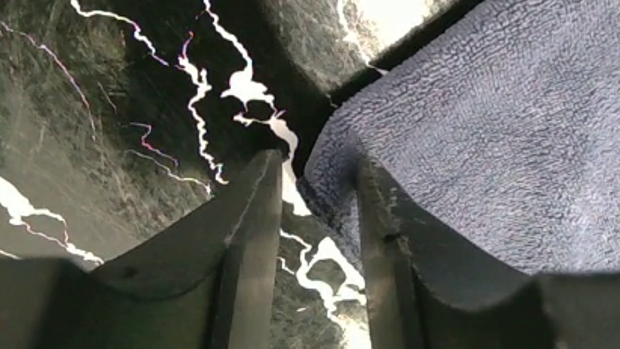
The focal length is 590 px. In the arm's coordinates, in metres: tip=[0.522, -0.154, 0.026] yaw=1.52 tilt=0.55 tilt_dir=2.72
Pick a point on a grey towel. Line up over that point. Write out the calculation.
Grey towel: pixel (607, 118)
Spot straight below the gripper: (314, 161)
Offset right in the image ≈ 0.088 m
Offset up in the image ≈ 0.004 m
Image right, in the arm's axes = (cos(yaw), sin(yaw)) = (cos(1.52), sin(1.52)) = (0.051, 0.999)
Image up, in the arm's axes = (-sin(yaw), cos(yaw)) = (-0.999, 0.051)
Move = offset right × image right + offset up × image up = 0.088 × (0.051, 0.999) + 0.004 × (-0.999, 0.051) = (0.000, 0.088) m
New position = tip + move = (0.522, -0.154) + (0.000, 0.088) = (0.522, -0.066) m
Distance to move = √(0.000² + 0.088²) = 0.088 m
Lined up before the move (within 0.02 m)? 0.088 ≥ 0.02, so no
